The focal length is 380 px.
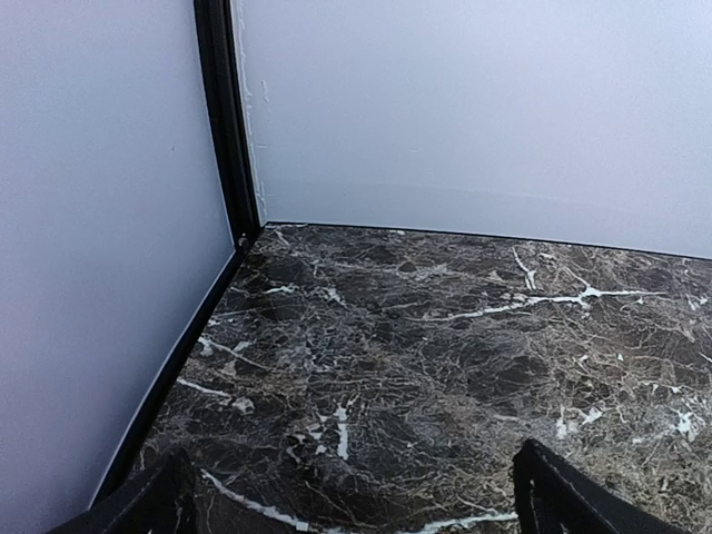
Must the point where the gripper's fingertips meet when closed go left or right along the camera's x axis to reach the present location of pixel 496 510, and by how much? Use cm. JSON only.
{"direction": "right", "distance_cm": 8.4}

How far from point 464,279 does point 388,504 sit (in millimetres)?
220

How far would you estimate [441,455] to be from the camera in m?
0.21

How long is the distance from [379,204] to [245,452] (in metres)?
0.32

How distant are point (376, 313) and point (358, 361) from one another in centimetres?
5.4

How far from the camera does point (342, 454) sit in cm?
21.5

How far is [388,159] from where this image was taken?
413mm

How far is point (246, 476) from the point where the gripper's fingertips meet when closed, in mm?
146

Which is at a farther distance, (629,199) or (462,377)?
(629,199)

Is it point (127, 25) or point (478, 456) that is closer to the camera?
point (478, 456)

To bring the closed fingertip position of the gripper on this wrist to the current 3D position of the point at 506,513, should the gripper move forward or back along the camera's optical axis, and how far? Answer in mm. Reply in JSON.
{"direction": "forward", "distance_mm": 82}

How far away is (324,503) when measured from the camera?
0.19 m

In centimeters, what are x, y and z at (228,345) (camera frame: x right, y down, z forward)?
(-9.5, 6.2, 29.2)

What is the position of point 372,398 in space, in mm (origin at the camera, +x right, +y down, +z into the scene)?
(17, 89, 249)

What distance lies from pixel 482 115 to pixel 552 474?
1.216ft

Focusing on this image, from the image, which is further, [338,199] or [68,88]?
[338,199]

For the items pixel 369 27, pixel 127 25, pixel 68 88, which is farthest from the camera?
pixel 369 27

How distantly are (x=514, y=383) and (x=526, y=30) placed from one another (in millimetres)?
329

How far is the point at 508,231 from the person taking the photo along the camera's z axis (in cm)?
43.7

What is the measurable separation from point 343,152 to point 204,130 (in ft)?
0.52

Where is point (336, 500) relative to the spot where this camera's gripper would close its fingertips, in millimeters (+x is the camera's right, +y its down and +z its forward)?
(-8, 78, 98)

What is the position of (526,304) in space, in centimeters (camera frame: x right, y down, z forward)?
(16.2, 3.2, 31.7)

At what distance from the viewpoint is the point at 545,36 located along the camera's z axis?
29.9 centimetres

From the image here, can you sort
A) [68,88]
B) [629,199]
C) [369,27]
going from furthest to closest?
[629,199] → [369,27] → [68,88]

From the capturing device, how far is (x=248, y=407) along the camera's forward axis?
24.4cm

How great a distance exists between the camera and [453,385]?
25.3 cm

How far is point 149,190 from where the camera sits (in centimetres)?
29.8
